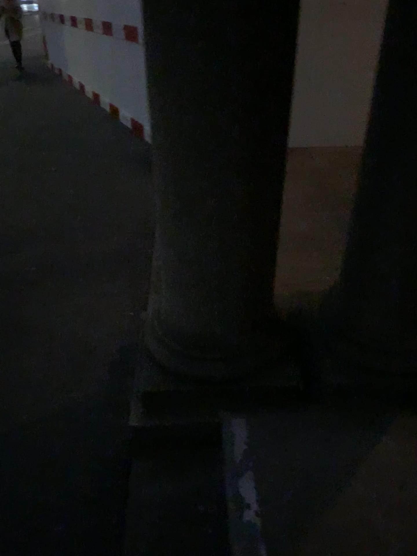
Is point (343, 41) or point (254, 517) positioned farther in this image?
point (343, 41)

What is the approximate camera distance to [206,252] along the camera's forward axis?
141 centimetres

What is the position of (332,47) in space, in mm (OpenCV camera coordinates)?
(991, -1782, 3658)

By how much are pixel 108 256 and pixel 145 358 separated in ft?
4.57

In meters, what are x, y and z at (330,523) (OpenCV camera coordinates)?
(0.35, 0.71, 1.30)

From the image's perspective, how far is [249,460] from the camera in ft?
4.85

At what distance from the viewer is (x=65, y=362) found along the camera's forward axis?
2131mm

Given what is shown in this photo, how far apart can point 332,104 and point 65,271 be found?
2.62 m

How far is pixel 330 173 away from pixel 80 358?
2356mm

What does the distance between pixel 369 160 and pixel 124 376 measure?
4.38ft

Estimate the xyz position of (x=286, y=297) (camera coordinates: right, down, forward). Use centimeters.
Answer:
(35, 11, 206)

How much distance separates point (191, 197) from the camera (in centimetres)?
133

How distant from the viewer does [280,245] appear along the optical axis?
104 inches

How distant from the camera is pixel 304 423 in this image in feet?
5.25

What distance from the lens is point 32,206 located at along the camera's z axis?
3.71 metres

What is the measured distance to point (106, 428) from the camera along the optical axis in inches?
70.7

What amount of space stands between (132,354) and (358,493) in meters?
1.15

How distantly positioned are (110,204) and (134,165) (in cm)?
102

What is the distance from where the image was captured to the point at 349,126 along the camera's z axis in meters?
3.98
